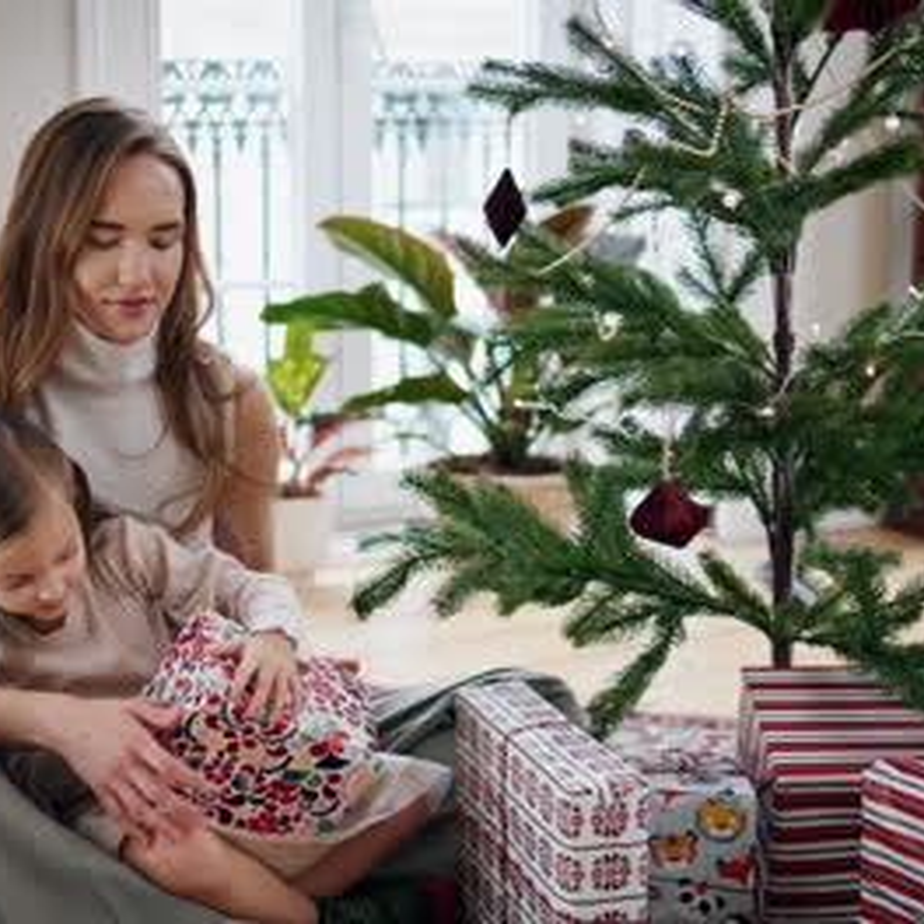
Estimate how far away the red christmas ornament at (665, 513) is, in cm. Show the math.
Edge pixels: (642, 498), (695, 538)
Real size ≈ 6.6 cm
Apparent size = √((695 − 642)² + (538 − 498)²) = 66 px
Focal length ≈ 2010 px
Depth = focal length × real size ÷ apparent size = 2010 × 6.6 ÷ 66 = 201.0 cm
